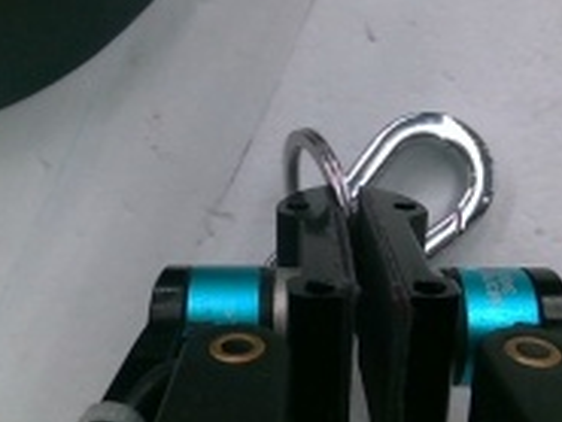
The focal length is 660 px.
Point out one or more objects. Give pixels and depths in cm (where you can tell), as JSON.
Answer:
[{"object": "small ring", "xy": [308, 168]}, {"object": "silver clip", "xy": [429, 171], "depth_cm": 12.2}]

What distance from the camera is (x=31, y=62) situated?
130 mm

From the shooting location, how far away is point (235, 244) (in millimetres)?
125

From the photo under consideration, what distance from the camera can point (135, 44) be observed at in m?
0.139

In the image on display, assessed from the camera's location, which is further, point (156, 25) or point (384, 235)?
point (156, 25)

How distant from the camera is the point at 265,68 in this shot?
0.133 meters

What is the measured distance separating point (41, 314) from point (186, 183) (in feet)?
0.124

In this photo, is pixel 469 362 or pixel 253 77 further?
pixel 253 77

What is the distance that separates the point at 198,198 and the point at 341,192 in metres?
0.036

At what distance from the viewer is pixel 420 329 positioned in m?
0.073

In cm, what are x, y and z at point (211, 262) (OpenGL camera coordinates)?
(-1.3, -1.0, -12.4)

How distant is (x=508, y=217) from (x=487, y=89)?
0.025 m

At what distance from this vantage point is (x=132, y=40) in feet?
0.457

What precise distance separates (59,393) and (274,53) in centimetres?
7.8

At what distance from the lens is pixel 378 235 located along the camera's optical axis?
0.086 meters

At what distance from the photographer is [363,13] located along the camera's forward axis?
0.133m

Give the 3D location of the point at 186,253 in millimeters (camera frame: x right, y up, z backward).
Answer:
(-18, -8, -125)

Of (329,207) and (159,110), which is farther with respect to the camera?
(159,110)
